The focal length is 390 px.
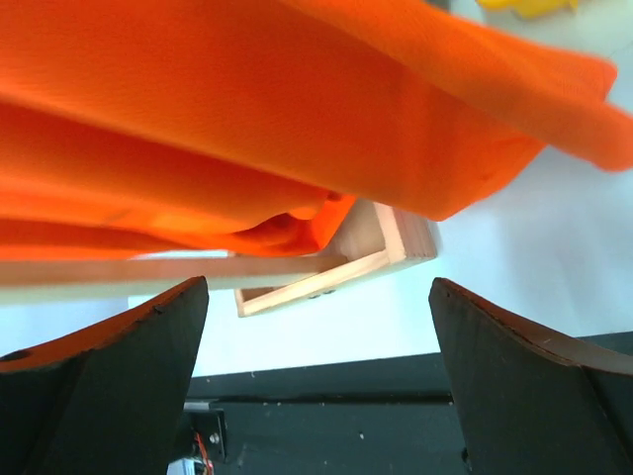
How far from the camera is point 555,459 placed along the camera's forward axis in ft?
0.238

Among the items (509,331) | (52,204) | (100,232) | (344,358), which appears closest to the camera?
(509,331)

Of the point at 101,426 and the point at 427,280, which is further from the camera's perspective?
the point at 427,280

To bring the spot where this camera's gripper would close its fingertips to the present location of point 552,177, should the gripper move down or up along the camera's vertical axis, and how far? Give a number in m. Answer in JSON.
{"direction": "up", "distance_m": 0.058}

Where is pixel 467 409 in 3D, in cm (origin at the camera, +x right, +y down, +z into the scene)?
(4.4, 5.1, 11.2)

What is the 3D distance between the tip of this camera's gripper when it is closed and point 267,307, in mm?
277

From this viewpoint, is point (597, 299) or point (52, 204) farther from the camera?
point (597, 299)

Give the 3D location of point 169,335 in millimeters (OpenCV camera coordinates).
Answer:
(-43, 30, 114)

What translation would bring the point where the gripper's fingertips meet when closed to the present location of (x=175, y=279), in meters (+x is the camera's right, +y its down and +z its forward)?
(-0.099, 0.015, 0.125)

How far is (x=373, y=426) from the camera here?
14.61 inches

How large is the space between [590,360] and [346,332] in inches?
13.57

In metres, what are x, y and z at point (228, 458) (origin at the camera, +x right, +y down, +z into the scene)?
(-0.124, 0.318, 0.545)

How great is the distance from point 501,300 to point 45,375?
29.9 centimetres

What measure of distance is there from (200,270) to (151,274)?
0.117 feet

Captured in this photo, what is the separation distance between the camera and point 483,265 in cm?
30.6

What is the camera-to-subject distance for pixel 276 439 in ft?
1.556

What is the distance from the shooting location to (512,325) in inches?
3.73

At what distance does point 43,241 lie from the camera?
9.13 inches

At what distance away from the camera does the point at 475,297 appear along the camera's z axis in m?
0.118

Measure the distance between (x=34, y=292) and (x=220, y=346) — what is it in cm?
38.3

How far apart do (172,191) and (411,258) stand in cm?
19.3

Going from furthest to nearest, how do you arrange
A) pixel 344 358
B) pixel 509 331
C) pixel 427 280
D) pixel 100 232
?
pixel 344 358, pixel 427 280, pixel 100 232, pixel 509 331

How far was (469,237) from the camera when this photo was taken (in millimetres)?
315

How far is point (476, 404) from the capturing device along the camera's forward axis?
0.347 feet

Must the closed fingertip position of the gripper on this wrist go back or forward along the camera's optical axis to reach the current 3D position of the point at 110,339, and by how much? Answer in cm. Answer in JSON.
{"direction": "back", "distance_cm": 6.3}

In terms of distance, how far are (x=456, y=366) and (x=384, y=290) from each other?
250 mm

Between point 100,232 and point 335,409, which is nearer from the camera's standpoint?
point 100,232
